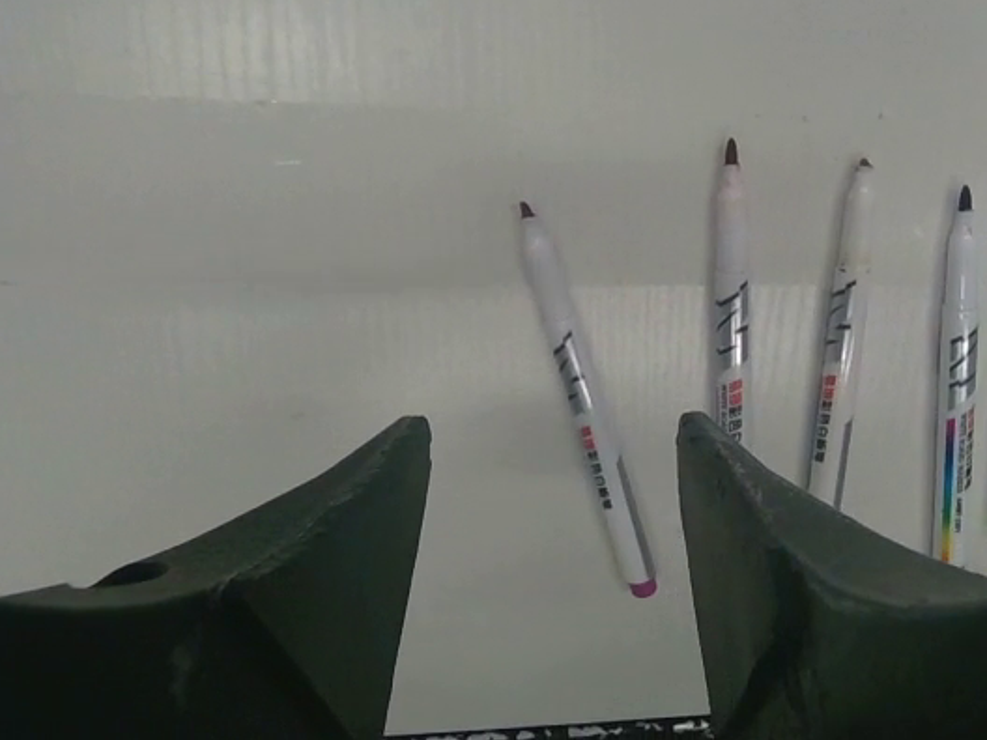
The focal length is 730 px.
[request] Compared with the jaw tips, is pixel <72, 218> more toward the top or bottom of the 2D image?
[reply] Top.
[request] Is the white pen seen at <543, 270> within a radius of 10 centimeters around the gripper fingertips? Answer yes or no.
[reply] Yes.
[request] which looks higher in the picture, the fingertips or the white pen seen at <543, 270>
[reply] The white pen seen at <543, 270>.
